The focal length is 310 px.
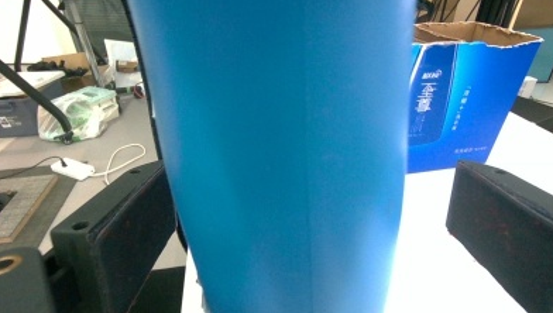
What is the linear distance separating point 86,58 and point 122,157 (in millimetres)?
2238

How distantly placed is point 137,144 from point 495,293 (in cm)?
279.3

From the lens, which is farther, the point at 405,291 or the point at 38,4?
the point at 38,4

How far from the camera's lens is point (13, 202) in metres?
1.949

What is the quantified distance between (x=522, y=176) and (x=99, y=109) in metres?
3.572

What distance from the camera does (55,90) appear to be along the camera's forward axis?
325.4 cm

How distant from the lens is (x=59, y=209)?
1.867 m

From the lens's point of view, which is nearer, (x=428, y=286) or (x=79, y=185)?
(x=428, y=286)

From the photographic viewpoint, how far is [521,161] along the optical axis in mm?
395

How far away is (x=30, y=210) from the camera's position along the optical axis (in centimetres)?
185.7

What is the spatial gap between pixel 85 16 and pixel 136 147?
2.568 metres

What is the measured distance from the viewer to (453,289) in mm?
249

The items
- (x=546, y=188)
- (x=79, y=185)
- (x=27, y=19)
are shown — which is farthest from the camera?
(x=27, y=19)

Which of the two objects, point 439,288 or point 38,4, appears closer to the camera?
point 439,288

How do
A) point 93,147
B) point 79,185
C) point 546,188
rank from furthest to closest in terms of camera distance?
point 93,147 → point 79,185 → point 546,188

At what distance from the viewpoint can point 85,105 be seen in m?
3.103

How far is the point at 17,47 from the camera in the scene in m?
3.426

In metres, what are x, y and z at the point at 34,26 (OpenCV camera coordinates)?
(-2.901, -1.567, 3.697)

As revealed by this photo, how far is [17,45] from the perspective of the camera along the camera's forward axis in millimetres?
3423

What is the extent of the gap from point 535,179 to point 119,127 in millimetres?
3263

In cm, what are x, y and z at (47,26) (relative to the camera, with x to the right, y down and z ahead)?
(-279.3, -159.3, 375.1)

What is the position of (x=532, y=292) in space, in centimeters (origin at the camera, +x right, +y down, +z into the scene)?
(5.9, 3.1, 6.9)

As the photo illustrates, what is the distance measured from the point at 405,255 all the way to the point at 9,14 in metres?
4.549
